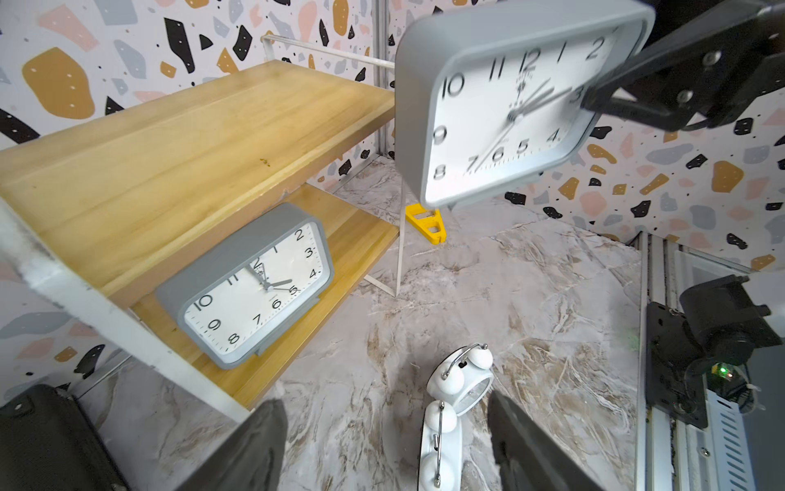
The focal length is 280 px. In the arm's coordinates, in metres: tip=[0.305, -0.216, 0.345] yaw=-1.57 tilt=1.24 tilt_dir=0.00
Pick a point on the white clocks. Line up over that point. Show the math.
White clocks: pixel (463, 379)
Spot straight below the gripper: below the image
Error right in the image: about 0.095 m
Error up in the image: about 0.104 m
Image right, in the arm's axes = (cos(yaw), sin(yaw)) = (cos(-1.57), sin(-1.57)) = (0.001, -1.000)
Image up, in the arm's axes = (-sin(yaw), cos(yaw)) = (1.000, 0.001)
Move = error right * image right + error up * image up = 0.095 * (0.001, -1.000) + 0.104 * (1.000, 0.001) = (0.104, -0.095) m
Target = tip + move = (0.305, -0.216) + (0.104, -0.095) = (0.409, -0.311) m
Length of the move = sqrt(0.104^2 + (-0.095)^2) = 0.141 m
Lined up already (within 0.02 m)? 0.141 >= 0.02, so no
